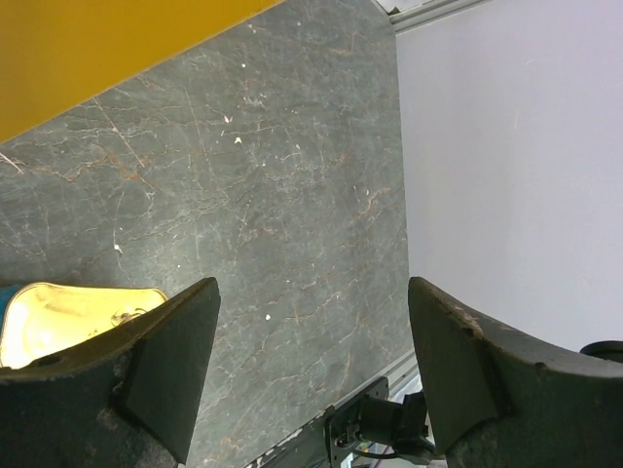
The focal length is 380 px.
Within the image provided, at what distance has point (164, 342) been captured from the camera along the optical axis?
3.76 inches

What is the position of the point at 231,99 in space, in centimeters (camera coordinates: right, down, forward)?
(-9.4, -14.6, 41.4)

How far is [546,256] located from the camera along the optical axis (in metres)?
0.72

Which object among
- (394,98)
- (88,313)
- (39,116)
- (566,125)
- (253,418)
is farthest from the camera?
(394,98)

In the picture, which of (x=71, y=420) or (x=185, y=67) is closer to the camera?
(x=71, y=420)

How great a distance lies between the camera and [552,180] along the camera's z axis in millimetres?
718

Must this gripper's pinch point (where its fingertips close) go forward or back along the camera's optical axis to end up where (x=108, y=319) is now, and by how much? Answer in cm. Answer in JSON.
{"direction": "forward", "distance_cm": 9.5}

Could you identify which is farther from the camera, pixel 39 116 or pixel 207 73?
pixel 207 73

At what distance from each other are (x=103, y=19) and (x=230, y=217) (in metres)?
0.28

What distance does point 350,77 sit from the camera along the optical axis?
65.4cm

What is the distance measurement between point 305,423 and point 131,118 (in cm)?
41.0

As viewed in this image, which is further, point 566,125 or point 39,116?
point 566,125

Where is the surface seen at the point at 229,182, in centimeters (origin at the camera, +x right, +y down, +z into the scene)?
(-9.4, -5.4, 40.4)

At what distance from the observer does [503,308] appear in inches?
30.26

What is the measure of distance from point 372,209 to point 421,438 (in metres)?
0.37

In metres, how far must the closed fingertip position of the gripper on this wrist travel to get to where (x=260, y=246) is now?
0.30

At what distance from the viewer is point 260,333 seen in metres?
0.43

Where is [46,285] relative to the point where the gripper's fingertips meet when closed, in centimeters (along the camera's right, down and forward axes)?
(-15.3, 1.1, 6.6)

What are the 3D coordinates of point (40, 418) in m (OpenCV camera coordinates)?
(-0.039, 0.026, 0.053)

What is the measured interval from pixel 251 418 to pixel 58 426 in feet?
1.30

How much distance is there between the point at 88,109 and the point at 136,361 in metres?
0.28

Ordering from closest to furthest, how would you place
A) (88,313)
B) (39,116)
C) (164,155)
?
(39,116), (88,313), (164,155)

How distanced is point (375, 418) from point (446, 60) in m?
0.73

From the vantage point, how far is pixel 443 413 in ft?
0.35

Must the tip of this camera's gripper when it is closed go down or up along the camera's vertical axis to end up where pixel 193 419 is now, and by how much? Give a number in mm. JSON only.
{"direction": "down", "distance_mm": 38}

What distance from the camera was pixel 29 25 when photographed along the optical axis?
13.9cm

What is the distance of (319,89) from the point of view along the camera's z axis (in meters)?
0.56
